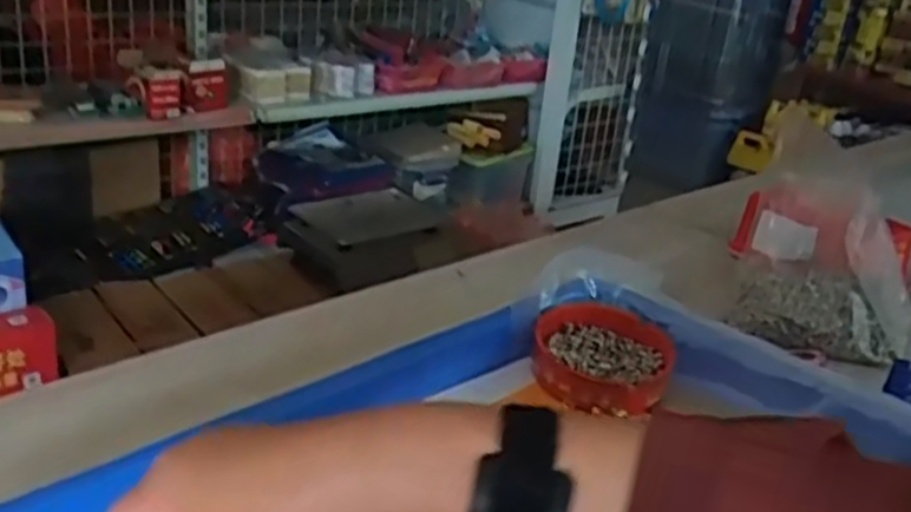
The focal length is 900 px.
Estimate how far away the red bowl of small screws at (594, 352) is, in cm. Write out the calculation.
Edge pixels: (531, 357), (676, 357)
Physical size ≈ 10.4 cm
Apparent size = 676 - 531 = 145 px
Distance = focal length × physical size / apparent size = 900 × 10.4 / 145 = 64.6 cm
